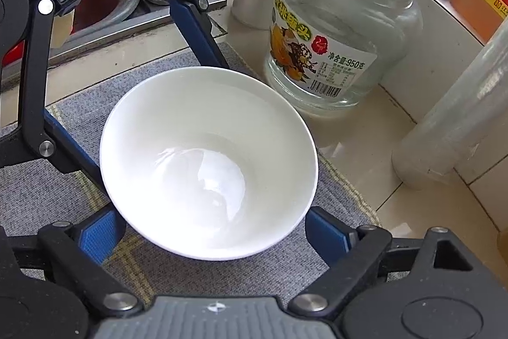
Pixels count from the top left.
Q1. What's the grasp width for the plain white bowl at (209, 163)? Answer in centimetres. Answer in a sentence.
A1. The plain white bowl at (209, 163) measures 10 centimeters across.

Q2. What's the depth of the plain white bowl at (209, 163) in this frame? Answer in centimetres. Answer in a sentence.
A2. The distance between the lens and the plain white bowl at (209, 163) is 18 centimeters.

